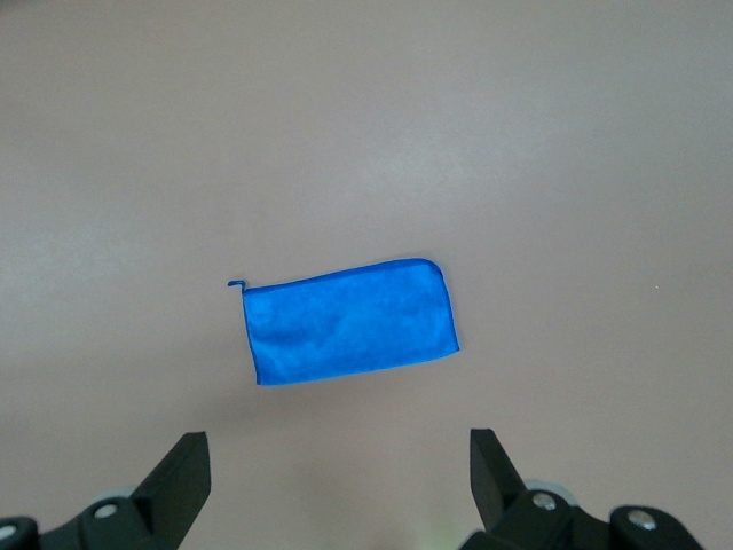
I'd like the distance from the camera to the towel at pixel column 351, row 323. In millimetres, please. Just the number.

642

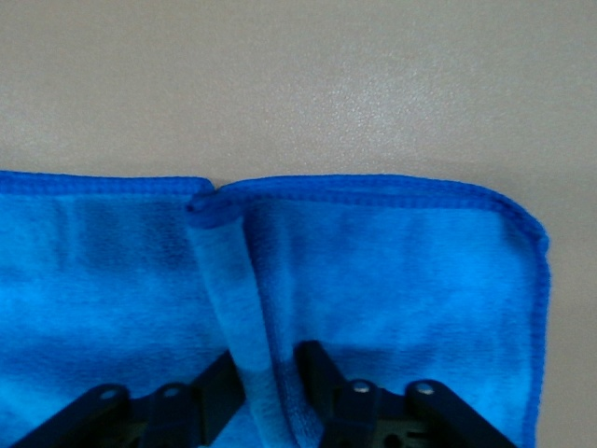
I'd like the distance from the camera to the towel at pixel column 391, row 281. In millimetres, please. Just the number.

133

